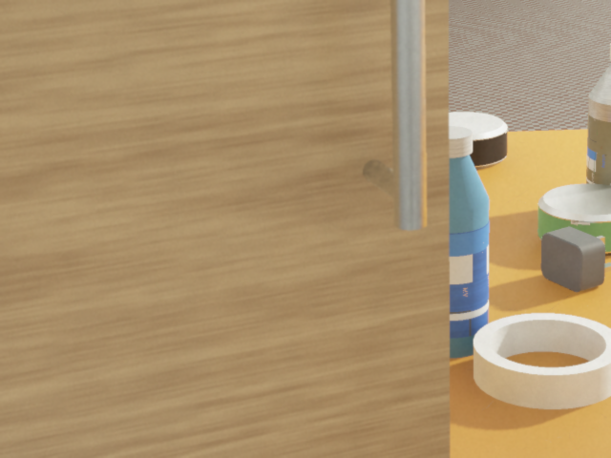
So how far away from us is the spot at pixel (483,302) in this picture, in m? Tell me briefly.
1.026 m, roughly.
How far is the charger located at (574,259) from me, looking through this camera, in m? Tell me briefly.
About 1.120 m from the camera.
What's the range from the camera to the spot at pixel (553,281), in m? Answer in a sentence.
The camera is 1.148 m from the spot at pixel (553,281).
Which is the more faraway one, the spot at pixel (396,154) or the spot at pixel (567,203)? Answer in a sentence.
The farther one is the spot at pixel (567,203).
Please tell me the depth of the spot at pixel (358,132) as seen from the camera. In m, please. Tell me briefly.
Roughly 0.512 m from the viewpoint.
